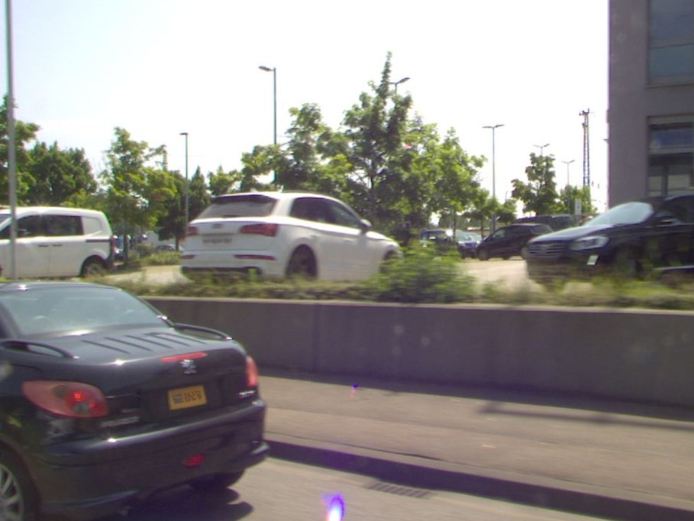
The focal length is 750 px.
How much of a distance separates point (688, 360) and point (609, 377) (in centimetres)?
71

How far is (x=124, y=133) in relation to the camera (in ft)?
118

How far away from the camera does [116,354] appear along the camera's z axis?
387 centimetres

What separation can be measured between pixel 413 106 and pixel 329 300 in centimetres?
1981

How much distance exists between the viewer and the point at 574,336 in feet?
23.5

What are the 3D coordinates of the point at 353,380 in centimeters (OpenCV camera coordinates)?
(7, 128, 834)

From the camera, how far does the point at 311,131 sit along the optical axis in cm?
2498

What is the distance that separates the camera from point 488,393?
24.4 ft

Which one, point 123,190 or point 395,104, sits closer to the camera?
point 395,104

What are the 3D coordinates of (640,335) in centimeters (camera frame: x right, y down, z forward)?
(271, 67, 683)

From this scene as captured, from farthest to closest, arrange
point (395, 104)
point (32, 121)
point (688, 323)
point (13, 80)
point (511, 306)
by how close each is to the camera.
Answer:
point (32, 121) > point (395, 104) > point (13, 80) > point (511, 306) > point (688, 323)

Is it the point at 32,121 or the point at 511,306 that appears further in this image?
the point at 32,121

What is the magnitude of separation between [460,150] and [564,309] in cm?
2988

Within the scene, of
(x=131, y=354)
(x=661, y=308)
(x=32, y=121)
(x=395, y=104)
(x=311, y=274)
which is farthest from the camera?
(x=32, y=121)

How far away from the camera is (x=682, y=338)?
6623 millimetres

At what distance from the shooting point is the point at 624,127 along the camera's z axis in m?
16.9

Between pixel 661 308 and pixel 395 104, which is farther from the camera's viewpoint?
pixel 395 104

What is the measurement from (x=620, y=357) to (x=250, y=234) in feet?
18.4

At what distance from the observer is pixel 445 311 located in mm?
7918

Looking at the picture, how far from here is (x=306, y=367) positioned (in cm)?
884

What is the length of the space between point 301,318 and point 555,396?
3151mm

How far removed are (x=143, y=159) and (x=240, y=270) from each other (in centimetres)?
2842

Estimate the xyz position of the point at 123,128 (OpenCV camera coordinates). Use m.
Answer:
(-10.82, -6.16, 36.77)
